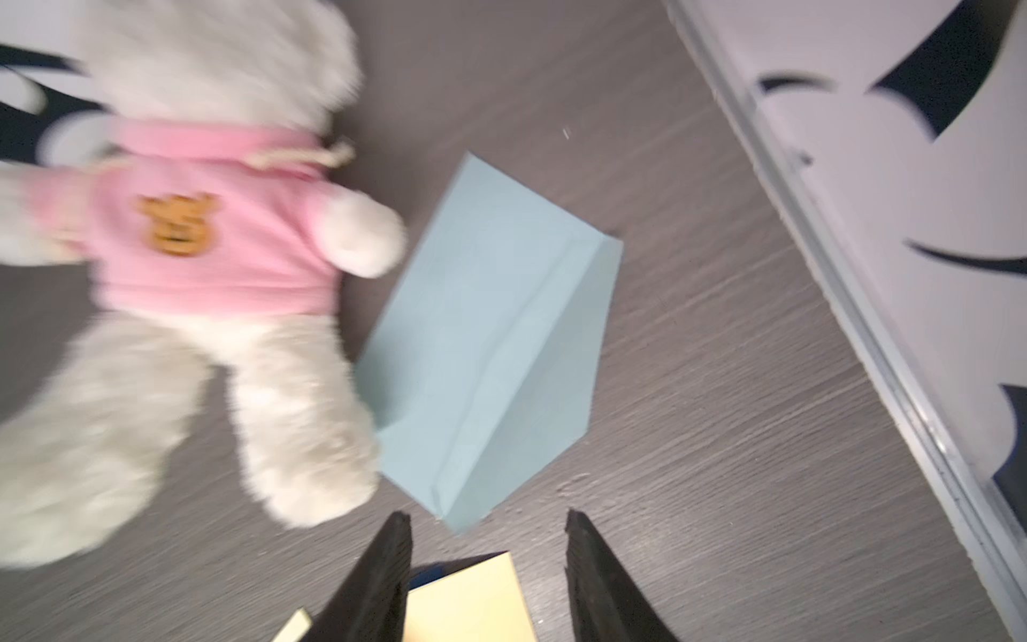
object width the light blue paper - 15.4 centimeters
